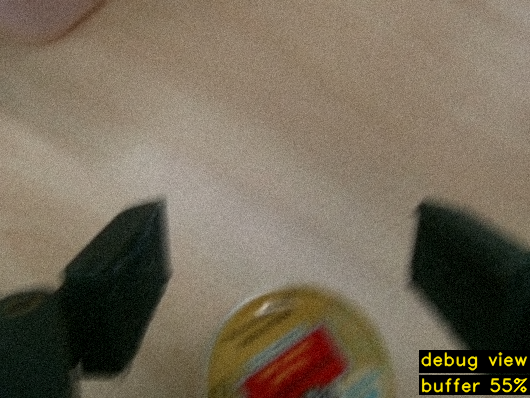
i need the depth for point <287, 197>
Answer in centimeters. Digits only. 17.8
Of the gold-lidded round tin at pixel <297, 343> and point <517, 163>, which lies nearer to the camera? gold-lidded round tin at pixel <297, 343>
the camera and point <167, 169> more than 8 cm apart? Yes.
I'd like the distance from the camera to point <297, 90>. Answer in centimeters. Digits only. 19.8
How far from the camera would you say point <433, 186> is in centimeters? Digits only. 19.1
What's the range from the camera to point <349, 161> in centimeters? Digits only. 18.9
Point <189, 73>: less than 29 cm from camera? Yes.
